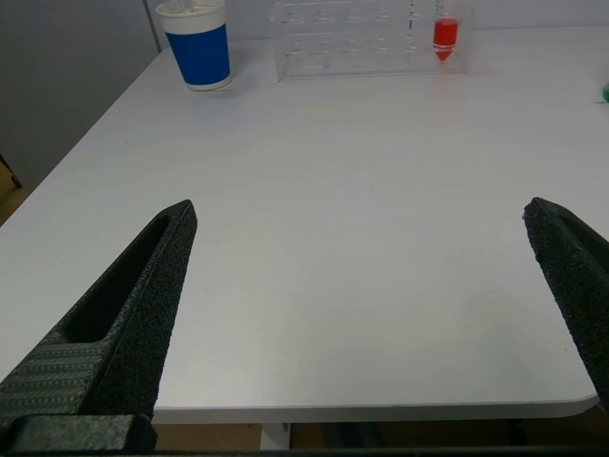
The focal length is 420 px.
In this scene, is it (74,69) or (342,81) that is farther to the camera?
(74,69)

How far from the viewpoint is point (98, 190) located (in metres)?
0.383

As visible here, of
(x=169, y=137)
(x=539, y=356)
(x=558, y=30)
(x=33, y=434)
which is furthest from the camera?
(x=558, y=30)

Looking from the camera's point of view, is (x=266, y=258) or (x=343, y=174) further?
(x=343, y=174)

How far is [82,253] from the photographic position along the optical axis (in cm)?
32.0

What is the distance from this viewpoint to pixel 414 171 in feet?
1.182

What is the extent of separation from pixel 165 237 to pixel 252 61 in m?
0.551

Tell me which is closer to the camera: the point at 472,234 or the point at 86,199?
the point at 472,234

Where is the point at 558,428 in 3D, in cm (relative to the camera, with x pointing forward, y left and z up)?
(22.1, -14.0, -11.0)

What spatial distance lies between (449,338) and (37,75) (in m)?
0.901

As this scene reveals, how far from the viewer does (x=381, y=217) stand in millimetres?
320

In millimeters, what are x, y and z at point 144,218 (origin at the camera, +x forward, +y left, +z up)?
(346, 129, 8)

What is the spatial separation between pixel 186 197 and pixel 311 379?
0.664 feet

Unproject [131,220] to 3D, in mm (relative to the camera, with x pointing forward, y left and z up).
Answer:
(347, 139, 7)

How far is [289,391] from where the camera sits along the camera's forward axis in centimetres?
22.2

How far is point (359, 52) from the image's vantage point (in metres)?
0.534

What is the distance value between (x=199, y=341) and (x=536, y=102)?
418 mm

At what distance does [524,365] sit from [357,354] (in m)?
0.090

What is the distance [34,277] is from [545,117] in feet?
1.557

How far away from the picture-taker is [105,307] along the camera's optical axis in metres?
0.087

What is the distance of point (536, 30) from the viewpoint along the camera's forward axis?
0.618m

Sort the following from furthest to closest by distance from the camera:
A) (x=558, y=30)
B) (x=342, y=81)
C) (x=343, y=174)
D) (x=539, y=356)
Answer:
(x=558, y=30) > (x=342, y=81) > (x=343, y=174) > (x=539, y=356)

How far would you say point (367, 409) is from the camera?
21.2cm
